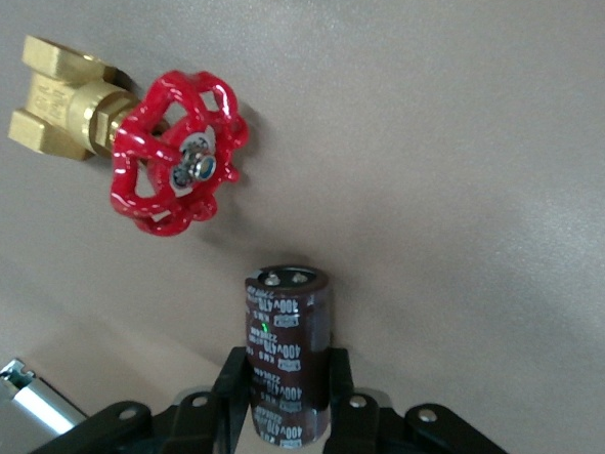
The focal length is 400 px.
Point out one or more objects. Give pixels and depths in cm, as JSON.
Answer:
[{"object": "red-handled brass valve", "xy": [175, 154], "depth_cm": 10.6}, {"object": "dark brown electrolytic capacitor", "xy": [287, 324], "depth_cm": 13.4}]

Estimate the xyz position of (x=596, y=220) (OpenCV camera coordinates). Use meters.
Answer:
(0.107, -0.002, 0.141)

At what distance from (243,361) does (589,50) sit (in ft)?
0.527

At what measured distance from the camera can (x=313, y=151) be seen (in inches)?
5.71

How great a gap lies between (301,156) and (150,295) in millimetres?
85

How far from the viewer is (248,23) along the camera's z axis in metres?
0.137

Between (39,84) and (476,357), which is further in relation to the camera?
(476,357)

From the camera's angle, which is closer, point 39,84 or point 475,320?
point 39,84

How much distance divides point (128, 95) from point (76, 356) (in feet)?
0.385

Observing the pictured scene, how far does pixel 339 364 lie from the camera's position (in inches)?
5.70

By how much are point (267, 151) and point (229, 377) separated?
8.1cm

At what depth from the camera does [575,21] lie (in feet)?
0.418

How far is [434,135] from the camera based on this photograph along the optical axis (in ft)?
0.459

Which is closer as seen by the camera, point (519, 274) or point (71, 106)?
point (71, 106)

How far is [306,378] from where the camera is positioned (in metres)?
0.139

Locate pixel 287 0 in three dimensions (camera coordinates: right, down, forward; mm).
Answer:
(-5, -76, 135)

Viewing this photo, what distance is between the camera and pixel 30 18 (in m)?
0.145

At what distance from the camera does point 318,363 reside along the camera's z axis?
141 millimetres
